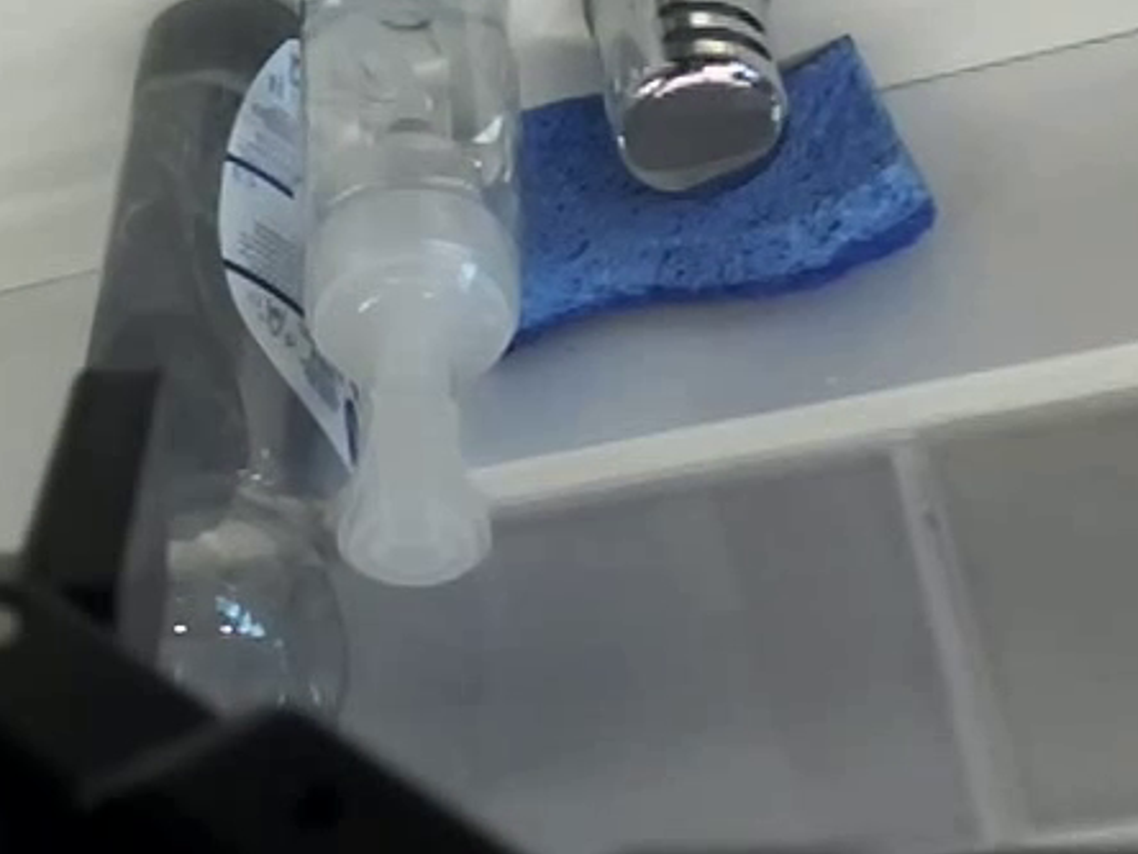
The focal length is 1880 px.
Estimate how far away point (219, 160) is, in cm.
41.4
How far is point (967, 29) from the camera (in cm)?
47.1
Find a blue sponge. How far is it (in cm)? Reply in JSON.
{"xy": [634, 244], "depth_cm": 44.1}
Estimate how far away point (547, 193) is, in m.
0.467
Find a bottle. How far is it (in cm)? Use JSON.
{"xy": [406, 60], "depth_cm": 39.7}
